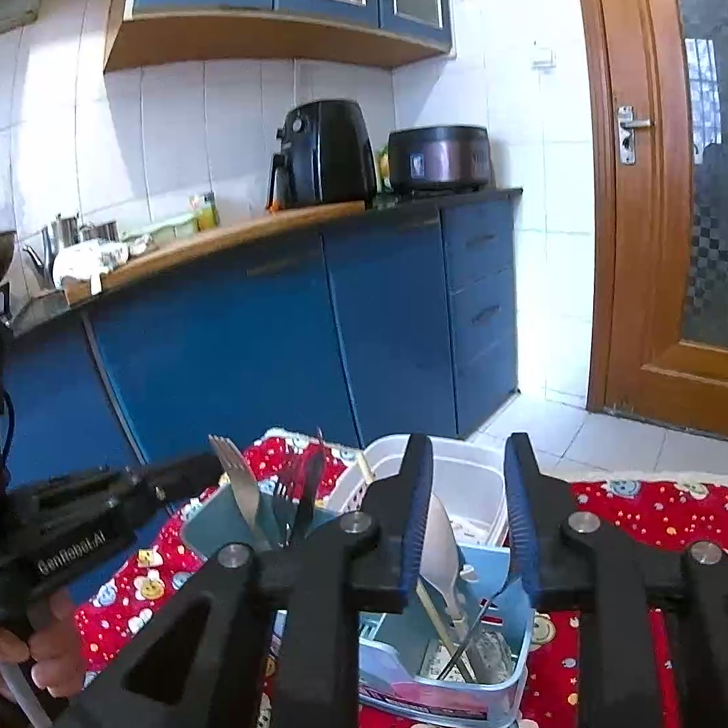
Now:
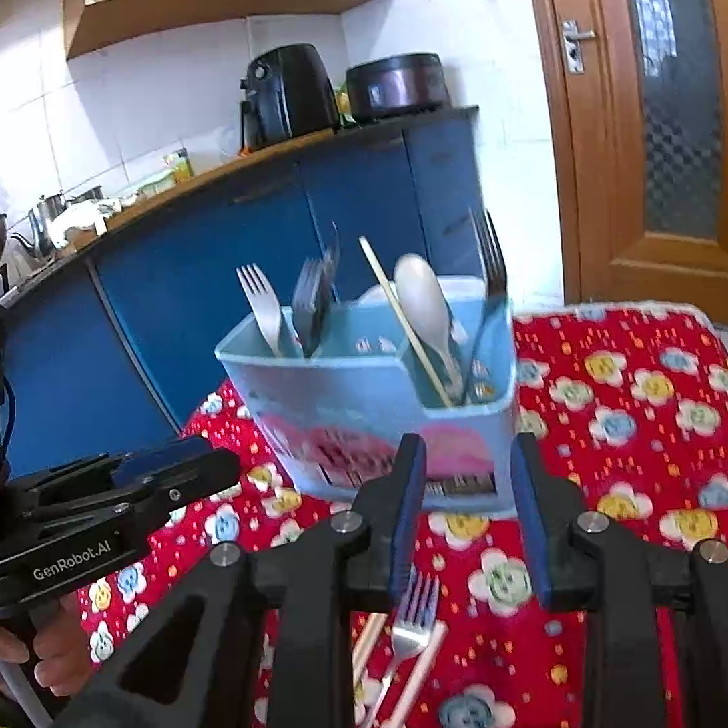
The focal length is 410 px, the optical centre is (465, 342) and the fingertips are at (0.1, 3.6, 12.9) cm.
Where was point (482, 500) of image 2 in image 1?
[469, 721]
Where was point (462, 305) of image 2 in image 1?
[477, 553]
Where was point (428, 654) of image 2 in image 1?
out of view
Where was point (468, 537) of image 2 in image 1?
out of view
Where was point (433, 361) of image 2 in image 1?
[434, 600]
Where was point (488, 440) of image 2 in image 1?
[486, 699]
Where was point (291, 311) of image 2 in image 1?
[272, 495]
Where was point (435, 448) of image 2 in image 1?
[425, 695]
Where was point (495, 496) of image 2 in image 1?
[485, 721]
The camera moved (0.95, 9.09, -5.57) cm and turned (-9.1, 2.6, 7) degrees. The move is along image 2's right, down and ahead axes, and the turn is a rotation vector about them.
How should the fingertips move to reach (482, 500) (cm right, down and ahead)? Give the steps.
Same point in image 1: (469, 721)
Lens distortion: too large to triangulate
Depth by eye ≈ 25.2 cm
Right of the camera ≈ 1.1 cm
Down from the camera ≈ 10.2 cm
Offset = (right, down, depth) − fingertips = (1.1, 10.2, 25.2) − (0.1, 3.6, 12.9) = (1.0, 6.6, 12.3) cm
Would closing now pinch that exact spot? no
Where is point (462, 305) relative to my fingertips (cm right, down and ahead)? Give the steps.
Same point in image 1: (477, 553)
Lens distortion: too large to triangulate
Depth by eye ≈ 24.2 cm
Right of the camera = (x − centre x) × depth / focal length = (462 − 465) × 24.2 / 410 = -0.2 cm
Down from the camera = (y − centre y) × depth / focal length = (305 − 342) × 24.2 / 410 = -2.2 cm
Offset = (right, down, depth) − fingertips = (-0.2, -2.2, 24.2) − (0.1, 3.6, 12.9) = (-0.3, -5.8, 11.3) cm
Would closing now pinch that exact spot? no
